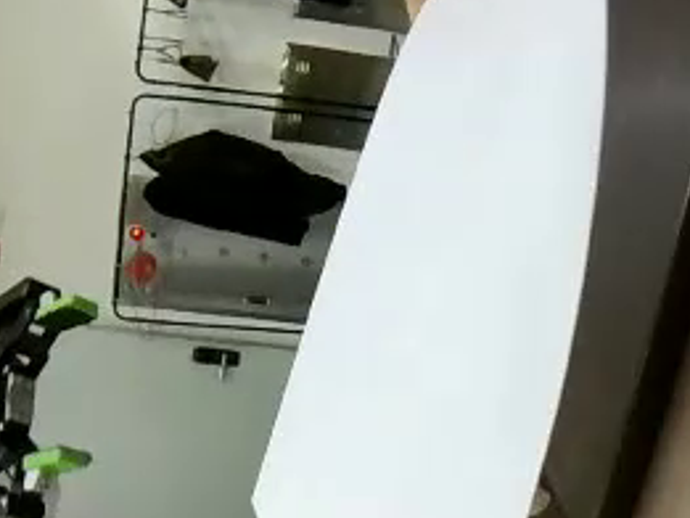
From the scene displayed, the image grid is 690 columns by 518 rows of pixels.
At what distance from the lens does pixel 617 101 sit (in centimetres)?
56.1

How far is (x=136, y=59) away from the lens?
4126 millimetres

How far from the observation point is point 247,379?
4.752m

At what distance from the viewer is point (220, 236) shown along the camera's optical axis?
4487 millimetres

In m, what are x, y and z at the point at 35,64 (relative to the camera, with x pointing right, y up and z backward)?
(-1.394, 0.883, -4.100)

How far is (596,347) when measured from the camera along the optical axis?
21.85 inches

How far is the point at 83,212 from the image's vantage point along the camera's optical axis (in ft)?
14.327

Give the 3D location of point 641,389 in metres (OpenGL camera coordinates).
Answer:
(0.143, -0.062, -0.443)

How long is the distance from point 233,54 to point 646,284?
379.6cm

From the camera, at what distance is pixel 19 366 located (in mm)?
587

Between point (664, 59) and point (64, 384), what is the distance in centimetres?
455.6

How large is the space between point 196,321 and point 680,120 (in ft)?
13.973

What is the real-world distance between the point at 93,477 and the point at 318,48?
250.2 centimetres

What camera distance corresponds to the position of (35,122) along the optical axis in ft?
13.784

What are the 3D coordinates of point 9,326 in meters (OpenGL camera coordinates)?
(-0.216, -0.040, -0.588)

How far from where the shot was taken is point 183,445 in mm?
4841
